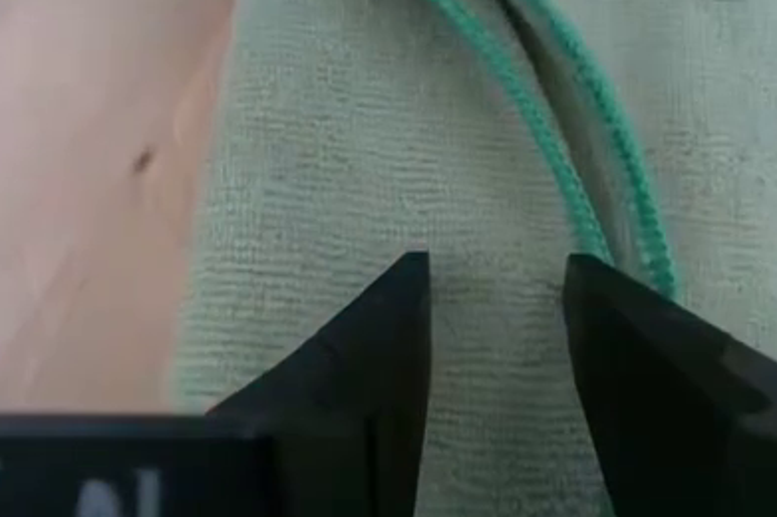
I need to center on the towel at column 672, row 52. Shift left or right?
right
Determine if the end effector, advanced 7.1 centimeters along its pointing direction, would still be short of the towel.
No
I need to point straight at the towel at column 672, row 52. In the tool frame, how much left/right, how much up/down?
Right 4.2 centimeters / up 3.5 centimeters
